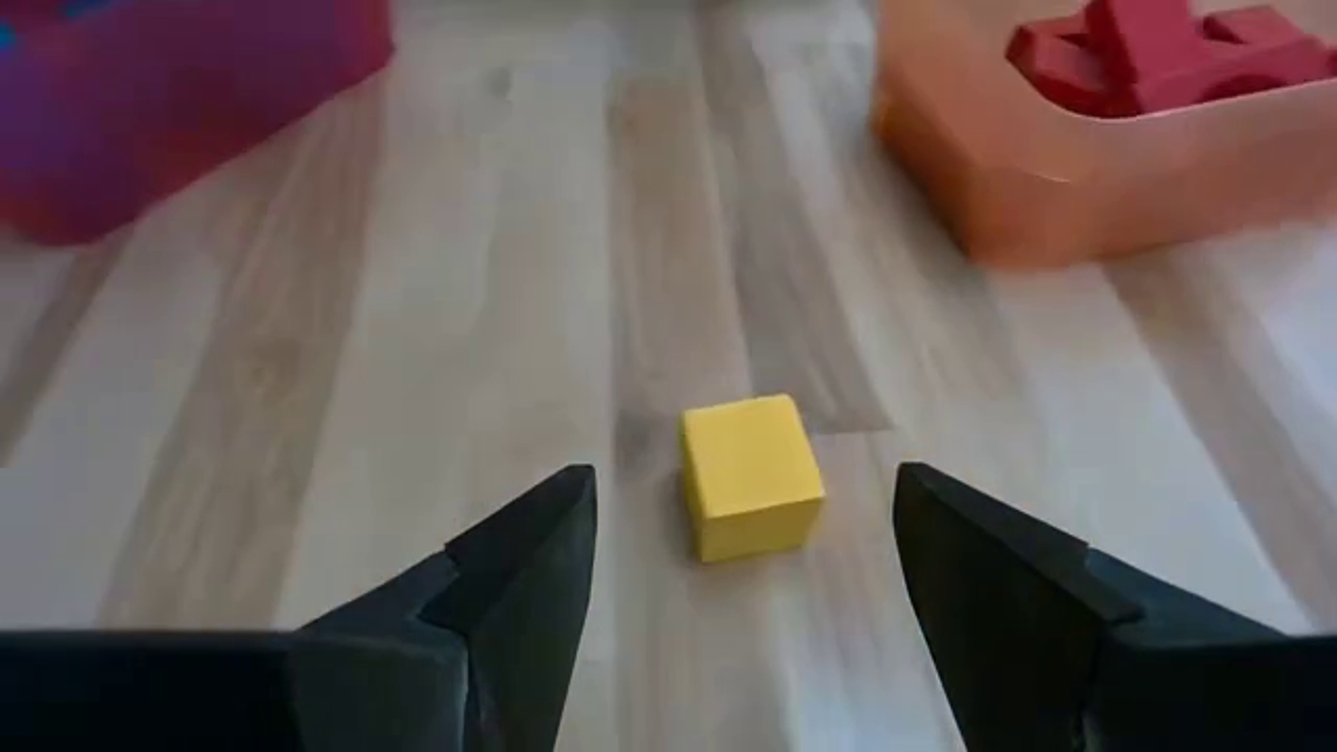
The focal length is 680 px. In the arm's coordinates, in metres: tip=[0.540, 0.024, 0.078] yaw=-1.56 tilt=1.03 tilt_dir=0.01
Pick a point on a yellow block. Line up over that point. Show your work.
Yellow block: pixel (748, 477)
Where the gripper would land: (723, 640)
Offset right in the picture ≈ 0.006 m
Offset up in the picture ≈ 0.029 m
Picture right, in the arm's axes = (cos(yaw), sin(yaw)) = (cos(-1.56), sin(-1.56)) = (0.011, -1.000)
Picture up, in the arm's axes = (-sin(yaw), cos(yaw)) = (1.000, 0.011)
Move = offset right * picture right + offset up * picture up = 0.006 * (0.011, -1.000) + 0.029 * (1.000, 0.011) = (0.029, -0.006) m
Goal = tip + move = (0.540, 0.024) + (0.029, -0.006) = (0.569, 0.018) m
Length of the move = sqrt(0.029^2 + (-0.006)^2) = 0.030 m
Lined up before moving (within 0.02 m)? 0.030 >= 0.02, so no
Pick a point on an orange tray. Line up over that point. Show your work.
Orange tray: pixel (1060, 189)
Where the gripper would land: (723, 640)
Offset right in the picture ≈ 0.106 m
Offset up in the picture ≈ 0.119 m
Picture right, in the arm's axes = (cos(yaw), sin(yaw)) = (cos(-1.56), sin(-1.56)) = (0.011, -1.000)
Picture up, in the arm's axes = (-sin(yaw), cos(yaw)) = (1.000, 0.011)
Move = offset right * picture right + offset up * picture up = 0.106 * (0.011, -1.000) + 0.119 * (1.000, 0.011) = (0.120, -0.105) m
Goal = tip + move = (0.540, 0.024) + (0.120, -0.105) = (0.660, -0.081) m
Length of the move = sqrt(0.120^2 + (-0.105)^2) = 0.159 m
Lined up before moving (within 0.02 m)? 0.159 >= 0.02, so no
